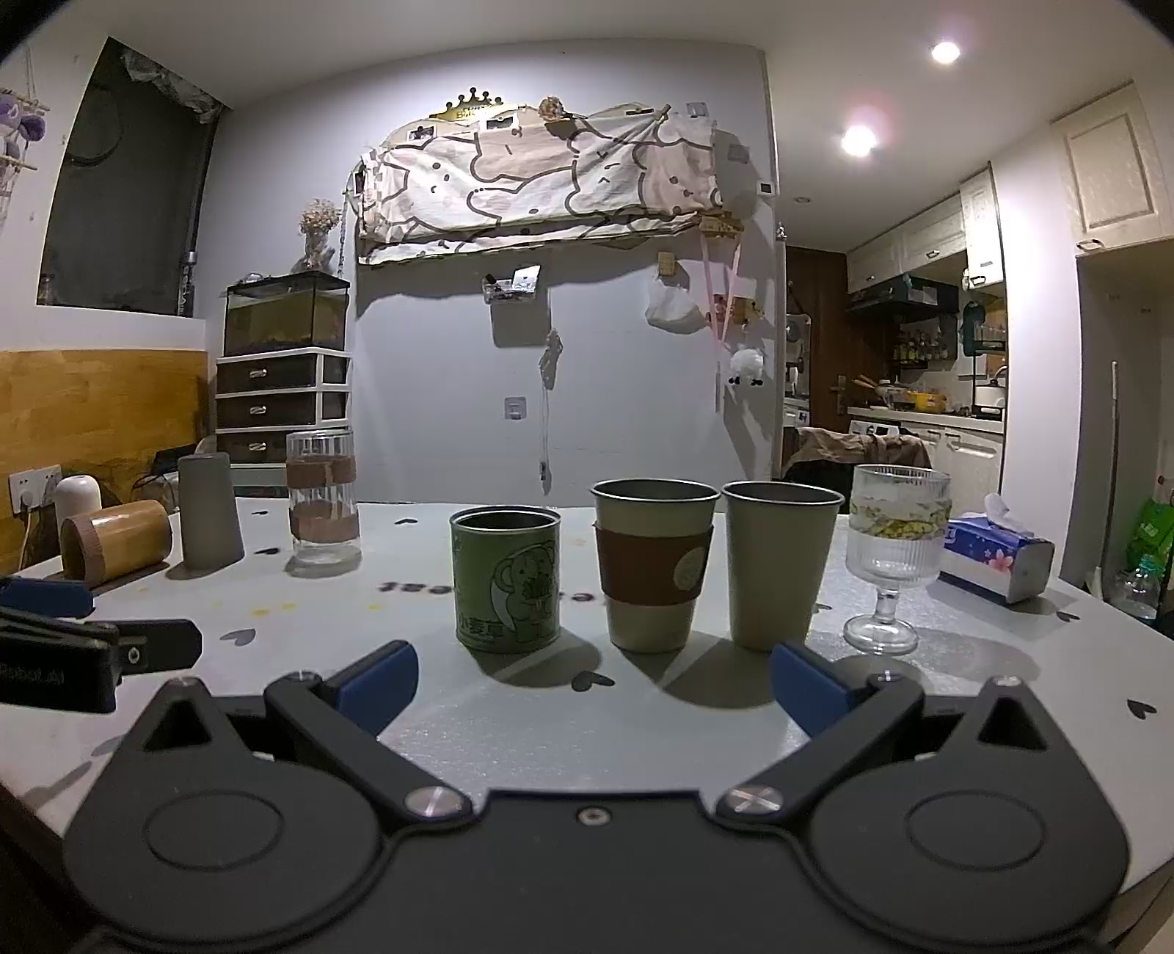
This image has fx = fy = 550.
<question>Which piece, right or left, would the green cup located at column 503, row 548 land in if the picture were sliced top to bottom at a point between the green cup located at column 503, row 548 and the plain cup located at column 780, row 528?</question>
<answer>Left.</answer>
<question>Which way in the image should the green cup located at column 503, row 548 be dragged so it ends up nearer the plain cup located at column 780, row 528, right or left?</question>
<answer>Right.</answer>
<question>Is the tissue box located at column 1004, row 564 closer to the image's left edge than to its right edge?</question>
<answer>No.</answer>
